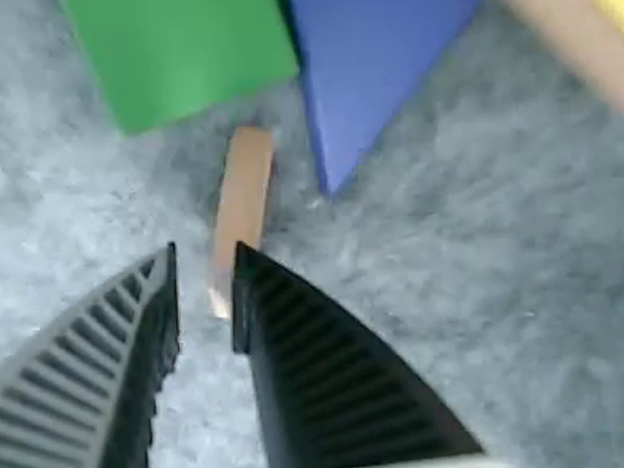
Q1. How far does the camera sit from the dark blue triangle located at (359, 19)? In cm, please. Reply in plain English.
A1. Maybe 12.9 centimeters.

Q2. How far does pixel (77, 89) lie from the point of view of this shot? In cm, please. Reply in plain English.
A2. I'd estimate 13.9 centimeters.

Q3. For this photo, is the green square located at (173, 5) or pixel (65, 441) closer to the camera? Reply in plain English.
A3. pixel (65, 441)

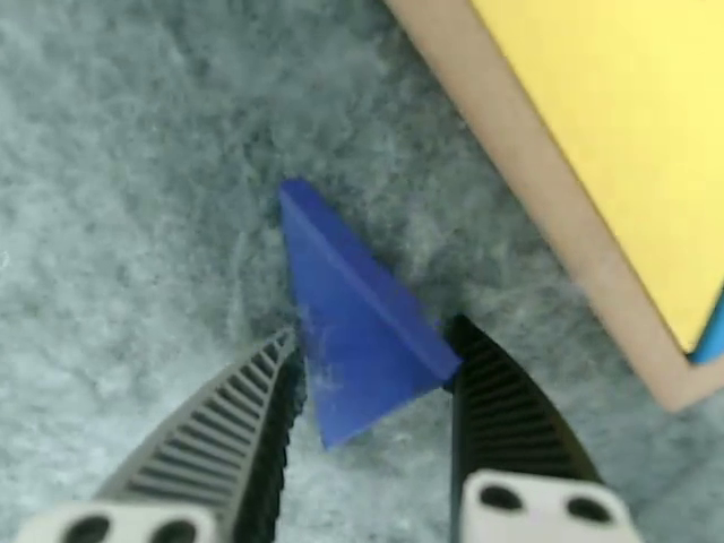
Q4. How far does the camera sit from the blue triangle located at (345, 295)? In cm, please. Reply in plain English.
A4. Maybe 10.3 centimeters.

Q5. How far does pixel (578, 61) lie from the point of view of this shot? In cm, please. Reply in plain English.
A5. I'd estimate 8.5 centimeters.

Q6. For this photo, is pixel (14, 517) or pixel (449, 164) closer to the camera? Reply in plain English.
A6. pixel (449, 164)

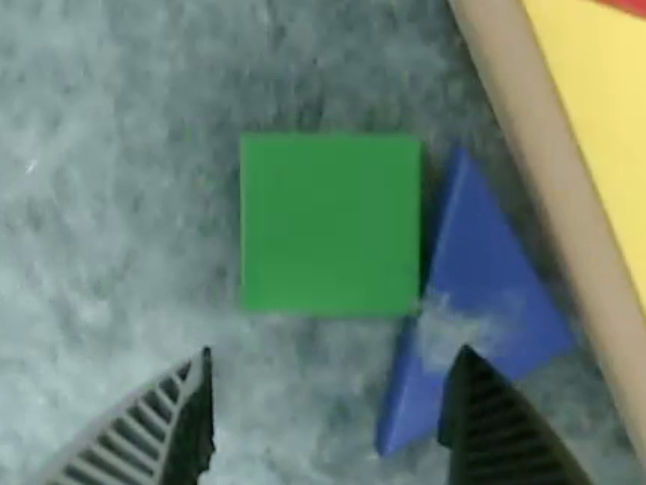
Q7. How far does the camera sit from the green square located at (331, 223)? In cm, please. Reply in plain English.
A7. Maybe 13.4 centimeters.

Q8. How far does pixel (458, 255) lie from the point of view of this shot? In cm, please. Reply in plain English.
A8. I'd estimate 13.6 centimeters.

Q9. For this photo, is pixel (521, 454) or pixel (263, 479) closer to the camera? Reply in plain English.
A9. pixel (521, 454)

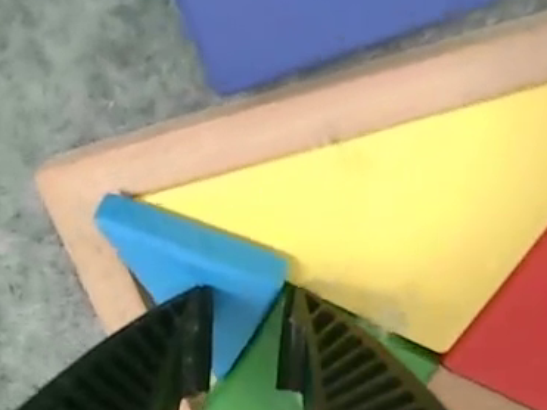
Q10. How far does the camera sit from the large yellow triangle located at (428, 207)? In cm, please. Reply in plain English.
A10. Maybe 11.8 centimeters.

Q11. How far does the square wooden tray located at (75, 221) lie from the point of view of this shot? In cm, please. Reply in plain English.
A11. I'd estimate 11.9 centimeters.

